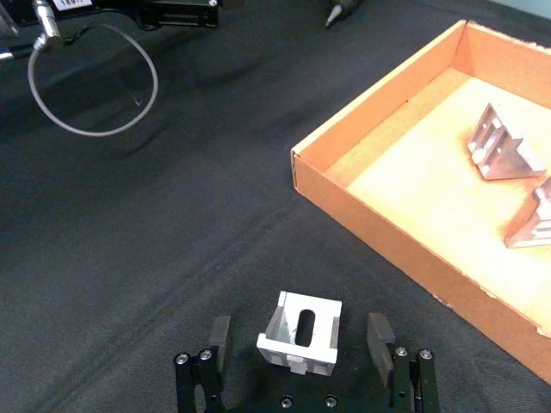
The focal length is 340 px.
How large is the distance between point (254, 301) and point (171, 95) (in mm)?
212

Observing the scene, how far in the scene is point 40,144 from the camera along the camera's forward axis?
288mm

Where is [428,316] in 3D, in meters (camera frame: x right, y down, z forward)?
(0.085, 0.061, 0.188)

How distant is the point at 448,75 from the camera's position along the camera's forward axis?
298mm

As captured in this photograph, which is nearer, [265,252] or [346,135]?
[265,252]

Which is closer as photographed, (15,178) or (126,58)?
(15,178)

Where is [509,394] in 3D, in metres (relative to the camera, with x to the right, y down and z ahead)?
(0.115, 0.092, 0.165)

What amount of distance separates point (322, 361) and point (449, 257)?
0.110 metres

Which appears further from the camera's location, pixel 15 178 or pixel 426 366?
pixel 15 178

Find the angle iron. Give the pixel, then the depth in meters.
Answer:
(301, 333), 0.186 meters

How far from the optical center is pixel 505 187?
22.9 centimetres

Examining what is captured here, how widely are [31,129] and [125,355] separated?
0.231 meters

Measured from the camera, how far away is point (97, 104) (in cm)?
31.1

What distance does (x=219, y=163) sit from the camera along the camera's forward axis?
0.262 metres

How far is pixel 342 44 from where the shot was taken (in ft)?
1.114

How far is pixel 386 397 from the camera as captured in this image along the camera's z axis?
16.8cm

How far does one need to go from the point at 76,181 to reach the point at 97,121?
0.067 meters

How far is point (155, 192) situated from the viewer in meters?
0.251
